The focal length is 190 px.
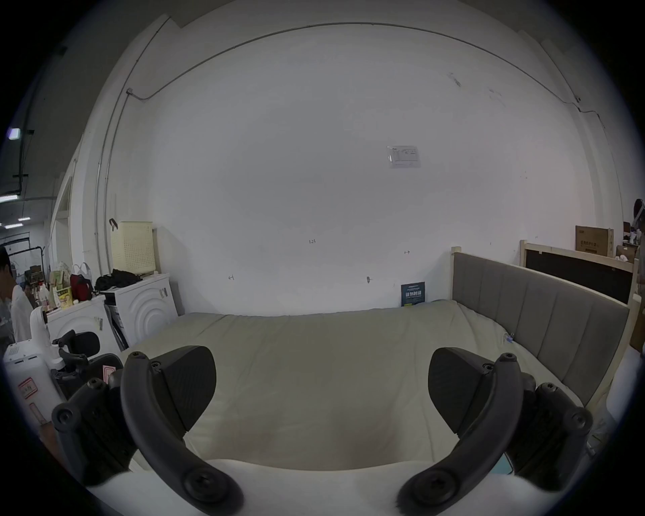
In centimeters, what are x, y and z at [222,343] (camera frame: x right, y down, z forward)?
(-53.3, 45.2, 85.7)

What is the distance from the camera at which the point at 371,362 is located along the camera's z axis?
0.651m

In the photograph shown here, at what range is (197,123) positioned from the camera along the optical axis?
3.836ft

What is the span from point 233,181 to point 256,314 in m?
0.995

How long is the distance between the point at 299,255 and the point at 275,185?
49.9 cm

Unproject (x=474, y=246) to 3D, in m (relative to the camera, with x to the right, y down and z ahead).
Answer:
(1.107, -0.084, 1.108)

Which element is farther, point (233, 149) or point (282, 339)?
point (233, 149)

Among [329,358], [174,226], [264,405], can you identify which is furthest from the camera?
[174,226]

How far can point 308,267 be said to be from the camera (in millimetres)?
1246

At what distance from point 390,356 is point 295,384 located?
37.9 cm

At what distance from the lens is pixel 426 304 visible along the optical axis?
1103mm

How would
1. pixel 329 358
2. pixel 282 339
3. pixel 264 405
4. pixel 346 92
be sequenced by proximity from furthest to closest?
pixel 346 92, pixel 282 339, pixel 329 358, pixel 264 405

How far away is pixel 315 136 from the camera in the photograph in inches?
44.14

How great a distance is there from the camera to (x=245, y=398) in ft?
1.615

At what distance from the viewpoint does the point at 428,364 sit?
55.8cm

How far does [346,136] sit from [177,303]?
6.495ft

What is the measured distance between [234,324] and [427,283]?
131.8 cm

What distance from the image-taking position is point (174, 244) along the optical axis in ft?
4.387

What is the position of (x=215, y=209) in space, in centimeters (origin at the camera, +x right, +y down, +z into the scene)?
(-80.4, -36.3, 125.7)

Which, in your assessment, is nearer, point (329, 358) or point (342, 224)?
point (329, 358)

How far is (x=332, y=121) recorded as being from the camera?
1.094 meters

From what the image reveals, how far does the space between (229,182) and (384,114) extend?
3.984 ft
